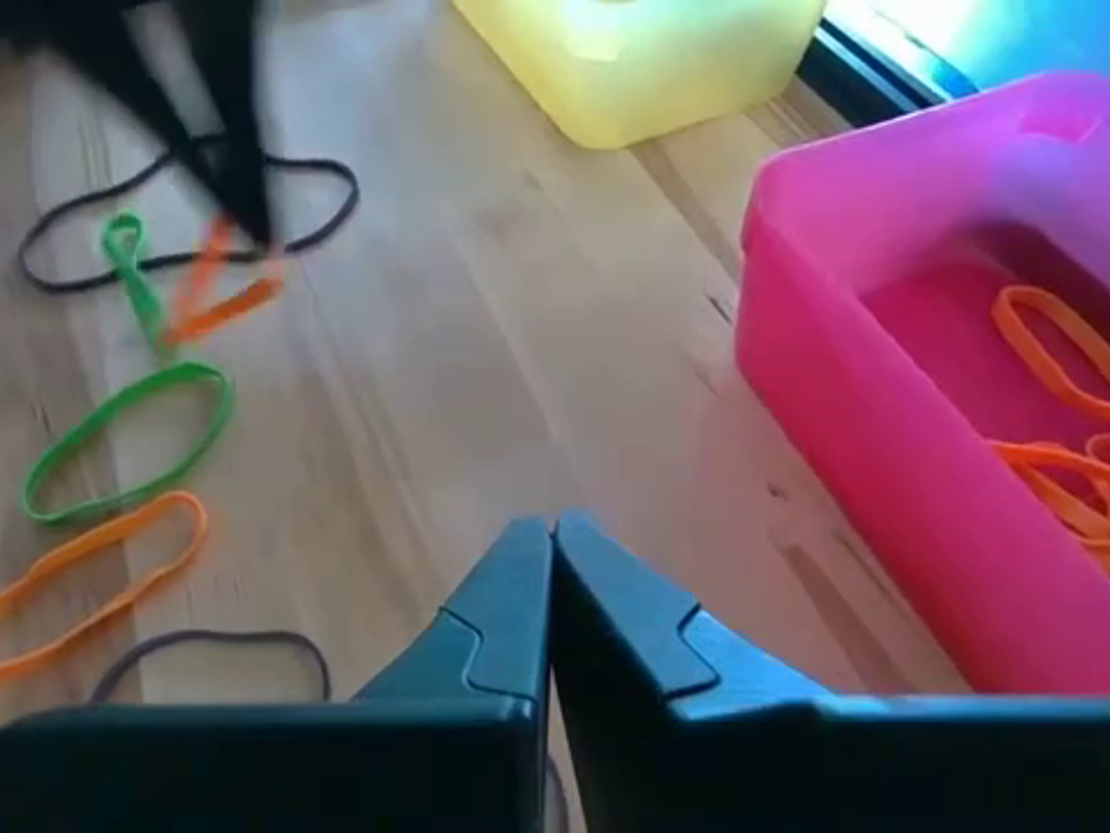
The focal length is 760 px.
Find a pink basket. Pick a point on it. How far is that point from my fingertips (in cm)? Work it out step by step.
Where the fingertips would meet: at (557, 545), depth ≈ 10.9 cm
Pink basket: at (1032, 186), depth ≈ 24.7 cm
Ahead = object depth - fingertip depth = 24.7 - 10.9 = 13.8 cm
Right of the fingertips ≈ 17.1 cm
Down from the fingertips ≈ -9.5 cm
Distance = √(ahead² + right² + down²) = √(13.8² + 17.1² + (-9.5)²) = 23.9 cm
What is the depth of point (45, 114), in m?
0.349
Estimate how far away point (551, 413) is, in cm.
24.4
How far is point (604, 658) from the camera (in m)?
0.073
